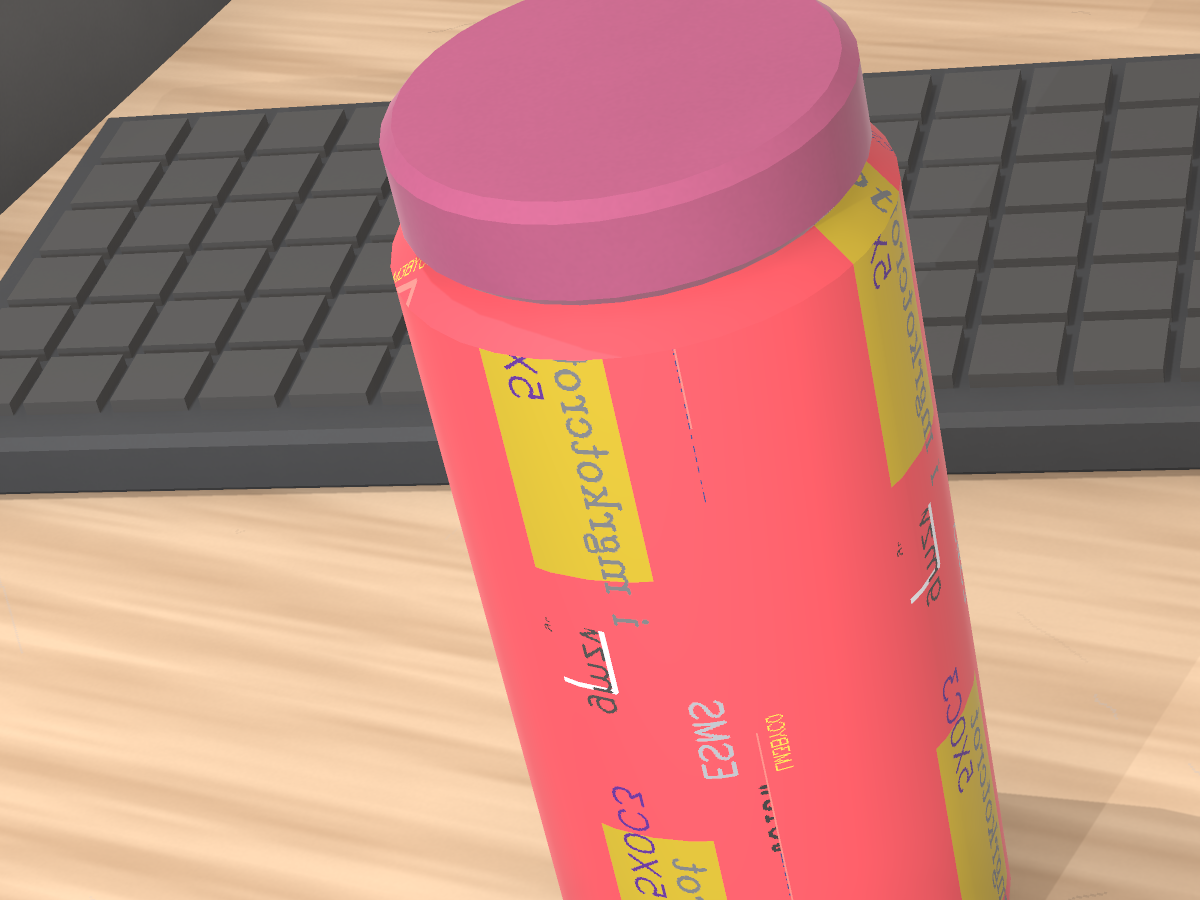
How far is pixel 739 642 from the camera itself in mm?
402

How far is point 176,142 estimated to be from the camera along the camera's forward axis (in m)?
0.694

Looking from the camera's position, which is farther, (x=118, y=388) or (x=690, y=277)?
(x=118, y=388)

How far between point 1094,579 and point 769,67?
0.174 meters

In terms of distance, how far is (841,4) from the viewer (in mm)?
721

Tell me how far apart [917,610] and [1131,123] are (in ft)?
0.756

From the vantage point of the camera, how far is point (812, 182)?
0.377 meters

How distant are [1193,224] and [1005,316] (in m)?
0.046

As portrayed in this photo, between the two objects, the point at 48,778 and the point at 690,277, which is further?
the point at 48,778

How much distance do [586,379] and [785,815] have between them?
0.076 meters

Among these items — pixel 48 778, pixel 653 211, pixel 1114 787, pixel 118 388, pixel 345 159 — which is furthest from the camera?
pixel 345 159

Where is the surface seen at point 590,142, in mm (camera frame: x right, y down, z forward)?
(-1, -38, 380)

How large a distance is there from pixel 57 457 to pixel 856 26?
21.9cm

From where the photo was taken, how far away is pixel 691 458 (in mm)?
385

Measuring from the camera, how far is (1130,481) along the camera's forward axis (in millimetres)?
552

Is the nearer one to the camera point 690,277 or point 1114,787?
point 690,277

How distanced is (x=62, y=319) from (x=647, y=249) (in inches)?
11.50

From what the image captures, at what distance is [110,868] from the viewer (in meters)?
0.520

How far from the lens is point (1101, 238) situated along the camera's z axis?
0.587 m

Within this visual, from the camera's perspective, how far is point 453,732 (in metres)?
0.532

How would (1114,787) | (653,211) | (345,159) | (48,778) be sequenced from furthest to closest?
(345,159), (48,778), (1114,787), (653,211)

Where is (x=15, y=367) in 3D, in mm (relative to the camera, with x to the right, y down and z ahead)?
(-119, -17, 626)

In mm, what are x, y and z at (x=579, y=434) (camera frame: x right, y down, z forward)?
(-3, -2, 385)
